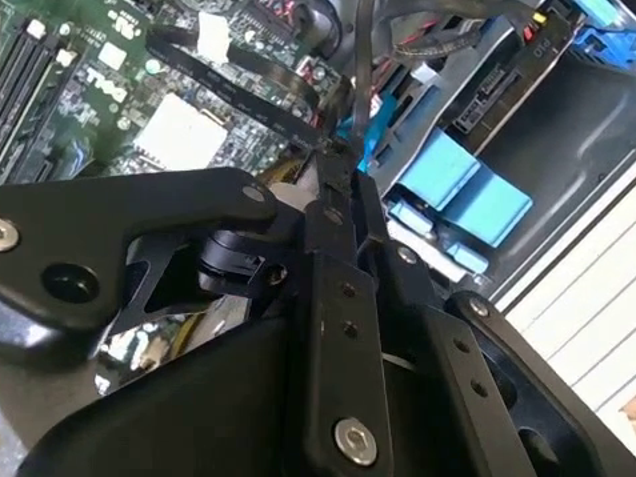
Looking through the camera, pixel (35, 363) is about 6.7 cm away.
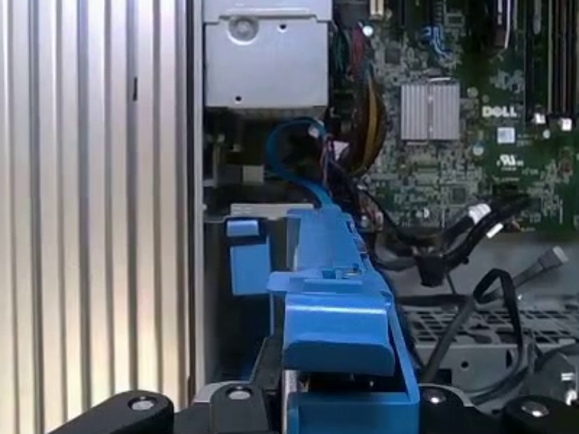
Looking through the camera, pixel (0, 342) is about 46.9 cm away.
